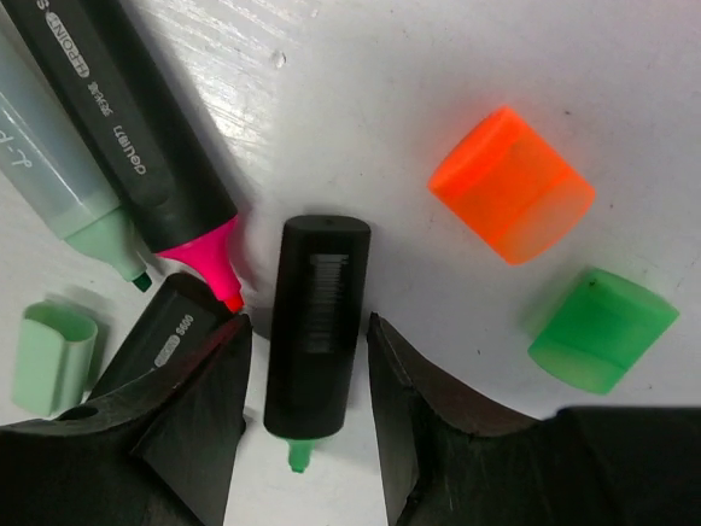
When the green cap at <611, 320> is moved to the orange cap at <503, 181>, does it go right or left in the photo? left
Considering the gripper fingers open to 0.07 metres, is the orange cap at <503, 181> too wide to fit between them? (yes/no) no
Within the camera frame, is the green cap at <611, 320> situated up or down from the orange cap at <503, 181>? down
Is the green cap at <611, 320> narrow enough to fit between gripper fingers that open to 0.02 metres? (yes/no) no
